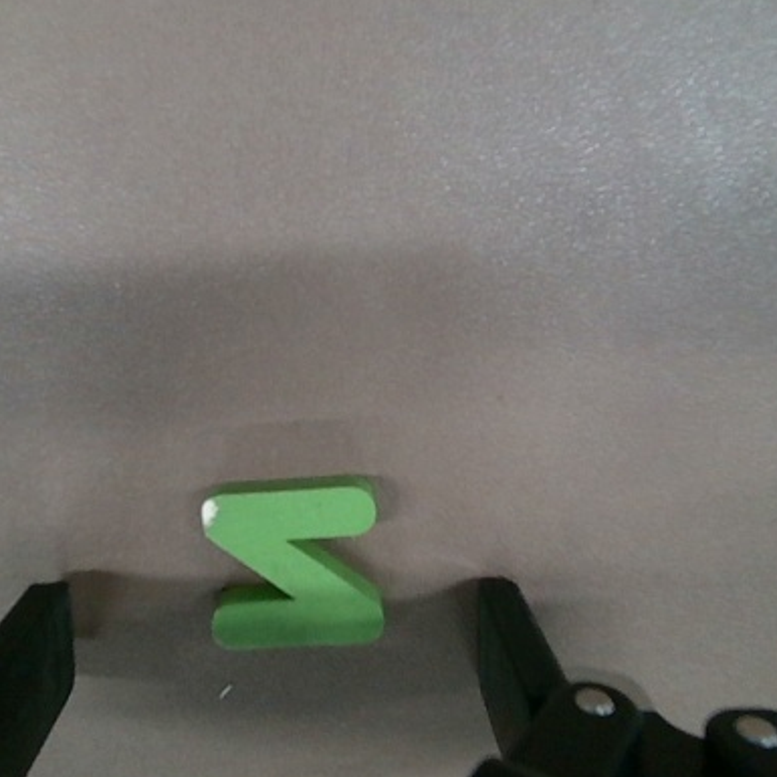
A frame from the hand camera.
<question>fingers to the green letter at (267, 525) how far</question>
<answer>1.3 inches</answer>
